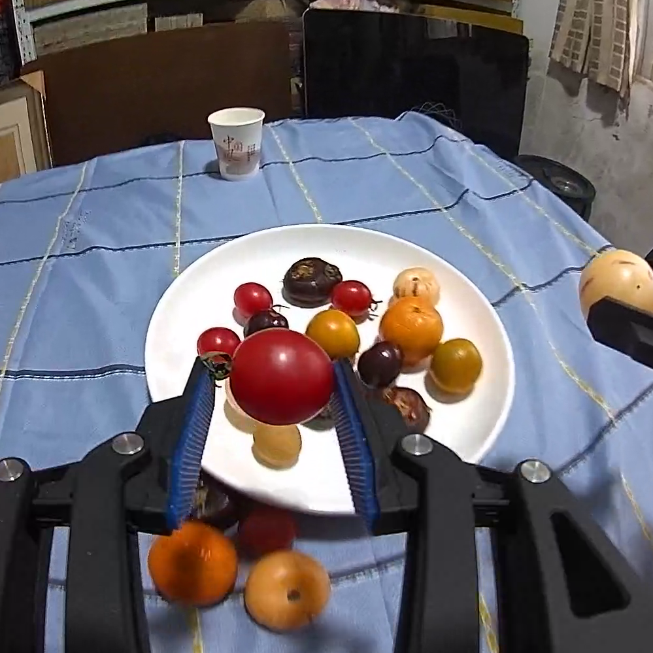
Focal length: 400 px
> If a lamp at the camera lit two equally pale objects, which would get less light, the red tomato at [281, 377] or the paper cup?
The paper cup.
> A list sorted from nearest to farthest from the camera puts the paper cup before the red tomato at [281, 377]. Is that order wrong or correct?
Wrong.
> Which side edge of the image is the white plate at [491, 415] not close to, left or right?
Left.
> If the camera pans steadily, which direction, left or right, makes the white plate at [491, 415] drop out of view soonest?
Left.
